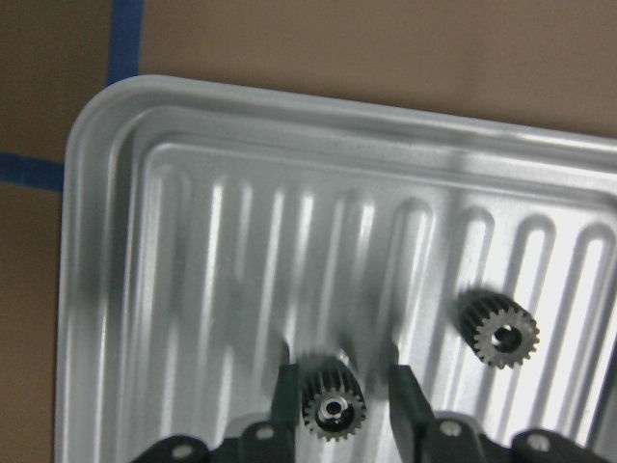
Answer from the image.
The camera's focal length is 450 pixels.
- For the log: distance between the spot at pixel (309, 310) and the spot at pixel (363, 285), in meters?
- About 0.021 m
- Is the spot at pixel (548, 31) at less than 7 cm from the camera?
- Nope
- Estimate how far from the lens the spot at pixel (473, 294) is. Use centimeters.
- About 15.4 cm
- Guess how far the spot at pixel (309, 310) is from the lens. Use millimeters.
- About 157 mm
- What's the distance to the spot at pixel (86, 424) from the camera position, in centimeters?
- About 16.2 cm
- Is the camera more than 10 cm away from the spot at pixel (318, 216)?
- Yep
